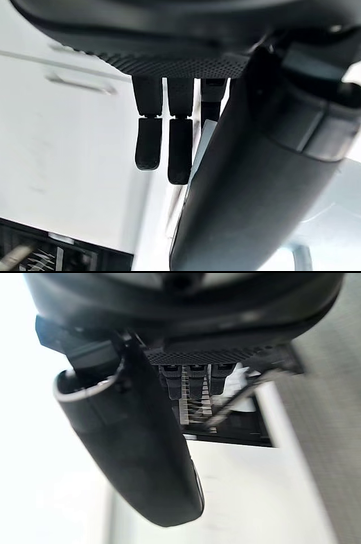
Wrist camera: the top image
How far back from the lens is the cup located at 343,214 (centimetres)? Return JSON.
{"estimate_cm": 12.3}

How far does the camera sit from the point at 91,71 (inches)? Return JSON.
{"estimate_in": 17.7}

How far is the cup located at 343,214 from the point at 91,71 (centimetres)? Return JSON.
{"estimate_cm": 47.2}

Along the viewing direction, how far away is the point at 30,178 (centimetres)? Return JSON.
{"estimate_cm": 53.9}

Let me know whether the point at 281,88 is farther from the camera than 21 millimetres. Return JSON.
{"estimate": true}

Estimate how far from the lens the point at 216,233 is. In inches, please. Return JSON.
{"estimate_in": 2.4}

